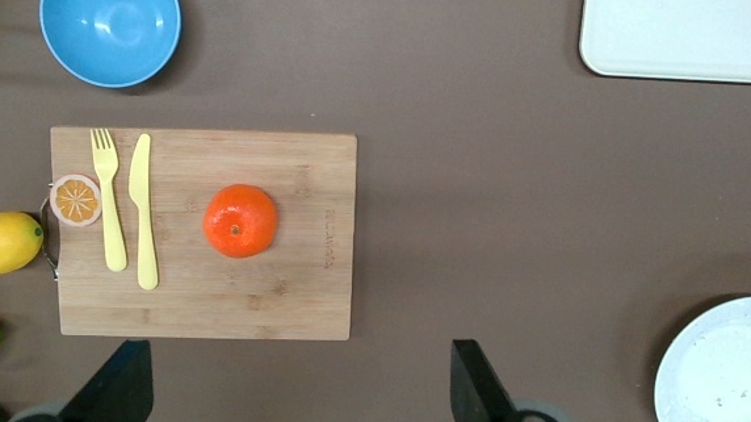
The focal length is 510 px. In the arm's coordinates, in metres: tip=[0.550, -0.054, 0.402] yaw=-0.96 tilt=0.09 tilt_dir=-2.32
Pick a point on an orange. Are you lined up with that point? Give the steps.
Orange: pixel (242, 216)
Where the gripper would land: (318, 154)
Error right in the picture ≈ -0.077 m
Error up in the picture ≈ -0.050 m
Picture right, in the arm's axes = (cos(yaw), sin(yaw)) = (cos(-0.96), sin(-0.96)) = (0.574, -0.819)
Picture up, in the arm's axes = (-sin(yaw), cos(yaw)) = (0.819, 0.574)
Move = error right · picture right + error up · picture up = -0.077 · (0.574, -0.819) + (-0.050) · (0.819, 0.574) = (-0.085, 0.034) m
New position = tip + move = (0.550, -0.054) + (-0.085, 0.034) = (0.465, -0.020) m
Distance to move = √((-0.085)² + 0.034²) = 0.092 m
Lined up (within 0.02 m)? 0.092 ≥ 0.02, so no
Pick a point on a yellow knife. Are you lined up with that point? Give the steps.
Yellow knife: pixel (139, 172)
Where the gripper would land: (318, 154)
Error right in the picture ≈ -0.194 m
Error up in the picture ≈ -0.016 m
Picture right, in the arm's axes = (cos(yaw), sin(yaw)) = (cos(-0.96), sin(-0.96)) = (0.574, -0.819)
Picture up, in the arm's axes = (-sin(yaw), cos(yaw)) = (0.819, 0.574)
Move = error right · picture right + error up · picture up = -0.194 · (0.574, -0.819) + (-0.016) · (0.819, 0.574) = (-0.124, 0.150) m
New position = tip + move = (0.550, -0.054) + (-0.124, 0.150) = (0.426, 0.096) m
Distance to move = √((-0.124)² + 0.150²) = 0.195 m
Lined up (within 0.02 m)? 0.195 ≥ 0.02, so no
